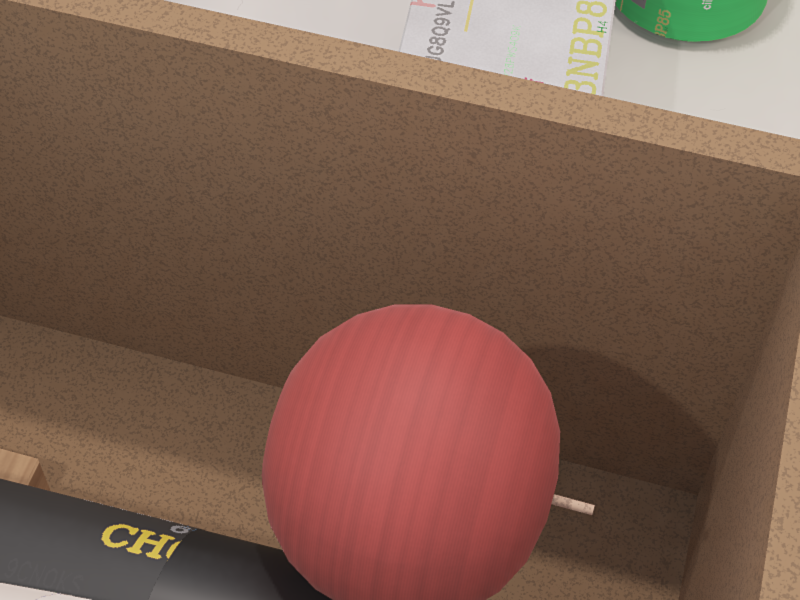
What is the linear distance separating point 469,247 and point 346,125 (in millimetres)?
55

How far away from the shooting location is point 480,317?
0.451 metres

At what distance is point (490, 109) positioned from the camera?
37.6cm

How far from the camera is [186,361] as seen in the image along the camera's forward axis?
524 mm

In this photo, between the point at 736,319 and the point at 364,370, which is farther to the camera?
the point at 736,319

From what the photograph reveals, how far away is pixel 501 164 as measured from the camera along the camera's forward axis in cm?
39.1

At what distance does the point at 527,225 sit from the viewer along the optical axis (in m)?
0.409

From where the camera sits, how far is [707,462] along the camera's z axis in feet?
1.575

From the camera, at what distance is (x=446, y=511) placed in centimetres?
32.0

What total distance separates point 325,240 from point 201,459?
0.106 metres

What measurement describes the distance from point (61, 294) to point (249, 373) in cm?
7.2

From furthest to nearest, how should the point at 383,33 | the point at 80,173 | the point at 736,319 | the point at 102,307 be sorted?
the point at 383,33, the point at 102,307, the point at 80,173, the point at 736,319

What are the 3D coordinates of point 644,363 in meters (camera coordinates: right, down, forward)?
(0.076, 0.020, 0.446)

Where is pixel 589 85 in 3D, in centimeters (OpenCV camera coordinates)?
(6.8, -7.6, 51.4)

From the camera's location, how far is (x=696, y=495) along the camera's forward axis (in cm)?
49.8

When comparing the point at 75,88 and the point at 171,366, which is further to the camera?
the point at 171,366

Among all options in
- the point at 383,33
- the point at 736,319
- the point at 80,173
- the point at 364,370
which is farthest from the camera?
the point at 383,33

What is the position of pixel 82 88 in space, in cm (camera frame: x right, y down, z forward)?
(-9.2, -6.1, 41.6)

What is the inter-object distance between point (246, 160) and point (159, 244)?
6.2 cm

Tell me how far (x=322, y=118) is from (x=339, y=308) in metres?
0.089

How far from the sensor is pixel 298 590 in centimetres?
35.3

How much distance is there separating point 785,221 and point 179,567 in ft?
0.587

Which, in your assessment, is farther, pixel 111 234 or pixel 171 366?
pixel 171 366
